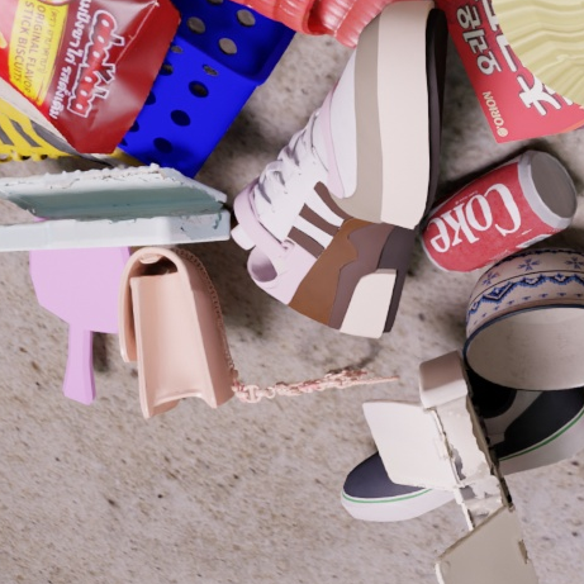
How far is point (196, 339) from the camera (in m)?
0.793
